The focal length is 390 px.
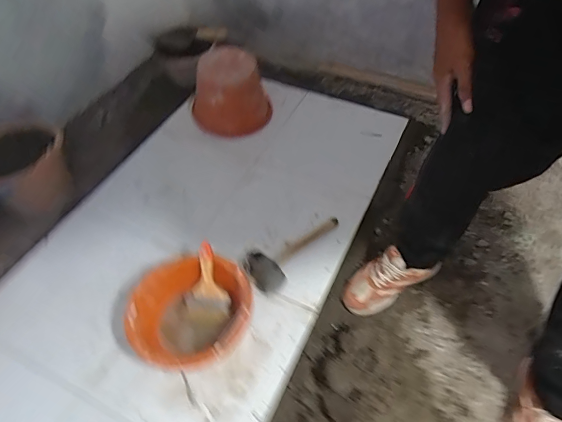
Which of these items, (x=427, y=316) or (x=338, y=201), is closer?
(x=427, y=316)

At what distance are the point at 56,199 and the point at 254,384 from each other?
94.7 cm

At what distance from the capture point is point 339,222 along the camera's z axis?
1121 millimetres

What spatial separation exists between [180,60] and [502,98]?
1.515 meters

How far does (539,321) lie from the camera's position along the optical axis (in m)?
0.947

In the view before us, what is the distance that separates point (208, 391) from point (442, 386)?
53.3cm

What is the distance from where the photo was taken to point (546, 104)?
0.556m

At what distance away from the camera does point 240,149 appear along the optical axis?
133.2 cm

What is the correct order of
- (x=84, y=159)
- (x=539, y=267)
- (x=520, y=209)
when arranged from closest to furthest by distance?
(x=539, y=267)
(x=520, y=209)
(x=84, y=159)

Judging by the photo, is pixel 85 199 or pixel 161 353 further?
pixel 85 199

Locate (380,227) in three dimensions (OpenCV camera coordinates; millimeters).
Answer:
(300, 50, 1151)

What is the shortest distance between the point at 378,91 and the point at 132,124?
100.8 cm

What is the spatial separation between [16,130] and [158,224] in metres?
0.653

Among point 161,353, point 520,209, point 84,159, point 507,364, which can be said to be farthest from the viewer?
point 84,159

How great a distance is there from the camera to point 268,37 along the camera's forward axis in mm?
1727

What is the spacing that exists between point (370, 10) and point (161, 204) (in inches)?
41.91

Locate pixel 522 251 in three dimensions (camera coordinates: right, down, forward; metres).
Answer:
(0.710, 0.119, 1.104)

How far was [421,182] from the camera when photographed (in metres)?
0.691

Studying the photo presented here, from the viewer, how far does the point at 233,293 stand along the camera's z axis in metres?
0.906

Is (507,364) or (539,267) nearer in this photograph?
(507,364)

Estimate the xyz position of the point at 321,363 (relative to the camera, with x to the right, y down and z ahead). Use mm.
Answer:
(95, 353, 892)

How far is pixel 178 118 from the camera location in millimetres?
1426

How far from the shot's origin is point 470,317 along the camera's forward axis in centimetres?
97.9
